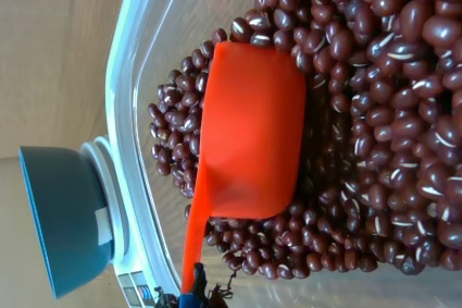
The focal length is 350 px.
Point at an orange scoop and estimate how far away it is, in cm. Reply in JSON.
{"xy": [256, 86], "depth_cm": 10.9}
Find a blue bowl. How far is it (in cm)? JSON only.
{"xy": [60, 175], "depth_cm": 32.8}
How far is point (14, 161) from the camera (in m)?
1.067
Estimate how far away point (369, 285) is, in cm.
14.4
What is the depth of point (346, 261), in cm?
11.6
